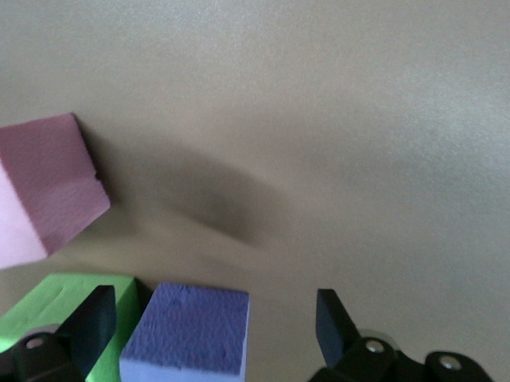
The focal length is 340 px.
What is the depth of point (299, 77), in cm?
17.3
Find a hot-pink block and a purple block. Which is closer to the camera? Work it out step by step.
Hot-pink block: pixel (28, 191), depth ~ 14.9 cm
Purple block: pixel (188, 338), depth ~ 17.7 cm
Depths: 14.9 < 17.7
Closer to the camera: hot-pink block
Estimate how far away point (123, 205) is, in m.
0.206
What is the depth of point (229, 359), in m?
0.166
